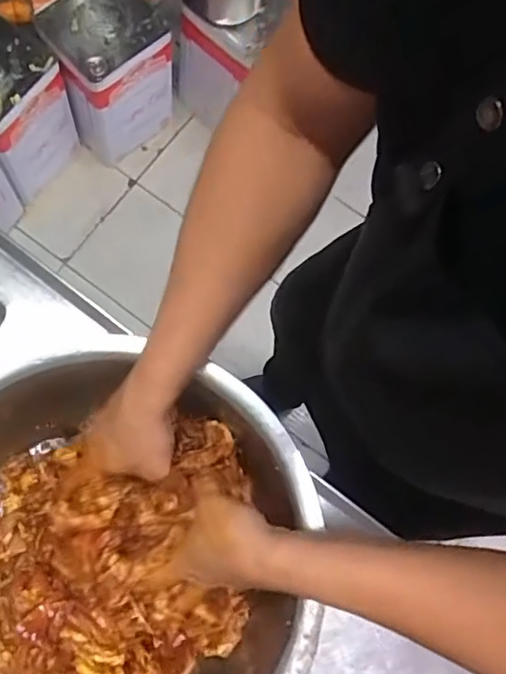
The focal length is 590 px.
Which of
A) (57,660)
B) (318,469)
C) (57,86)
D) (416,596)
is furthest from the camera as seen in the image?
(318,469)

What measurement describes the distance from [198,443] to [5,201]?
118.5cm

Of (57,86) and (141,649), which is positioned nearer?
(141,649)

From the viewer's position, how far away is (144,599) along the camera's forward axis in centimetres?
52.3

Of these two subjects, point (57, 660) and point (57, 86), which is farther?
point (57, 86)

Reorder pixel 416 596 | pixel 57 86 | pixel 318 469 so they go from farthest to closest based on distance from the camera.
pixel 318 469 → pixel 57 86 → pixel 416 596

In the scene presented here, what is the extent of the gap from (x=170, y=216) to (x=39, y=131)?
412mm

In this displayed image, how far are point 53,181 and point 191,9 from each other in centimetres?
54.8

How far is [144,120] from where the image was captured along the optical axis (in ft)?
5.176

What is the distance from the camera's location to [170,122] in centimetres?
163.9

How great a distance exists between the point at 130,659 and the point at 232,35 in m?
1.294

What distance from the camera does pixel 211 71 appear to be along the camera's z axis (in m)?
1.526

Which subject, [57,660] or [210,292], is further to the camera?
[57,660]

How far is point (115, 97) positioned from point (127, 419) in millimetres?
1101

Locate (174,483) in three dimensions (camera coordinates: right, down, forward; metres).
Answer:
(-0.077, 0.140, 0.552)

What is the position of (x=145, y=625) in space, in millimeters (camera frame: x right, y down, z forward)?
(-100, 264, 522)

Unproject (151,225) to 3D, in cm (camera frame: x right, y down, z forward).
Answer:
(-29.4, -31.2, 164.3)

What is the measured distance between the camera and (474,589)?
39.5cm

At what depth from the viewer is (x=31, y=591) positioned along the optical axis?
49.8cm

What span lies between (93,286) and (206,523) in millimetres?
1173

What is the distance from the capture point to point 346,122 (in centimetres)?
41.2

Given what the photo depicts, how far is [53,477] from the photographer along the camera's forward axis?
56.6 cm

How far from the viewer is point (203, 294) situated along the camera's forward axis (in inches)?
17.46
